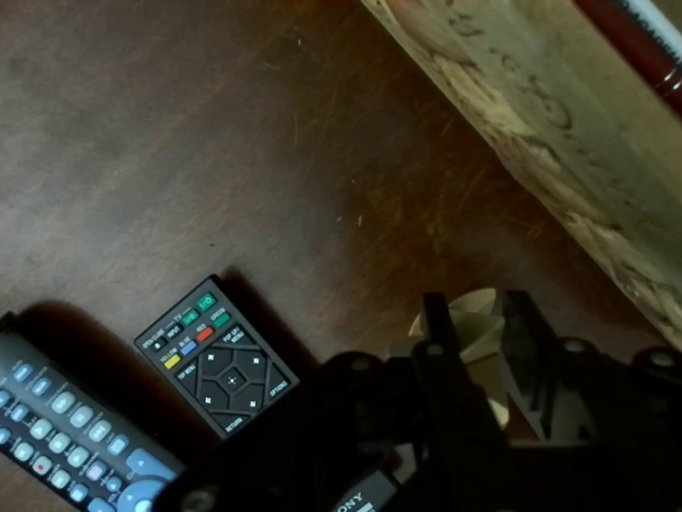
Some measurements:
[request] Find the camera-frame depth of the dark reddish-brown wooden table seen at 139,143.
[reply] 23.6 centimeters
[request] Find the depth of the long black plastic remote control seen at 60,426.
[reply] 22.7 centimeters
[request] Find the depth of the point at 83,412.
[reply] 22.4 centimeters
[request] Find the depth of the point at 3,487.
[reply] 26.3 centimeters
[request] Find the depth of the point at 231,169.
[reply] 23.5 centimeters
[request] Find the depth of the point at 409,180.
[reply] 22.9 centimeters
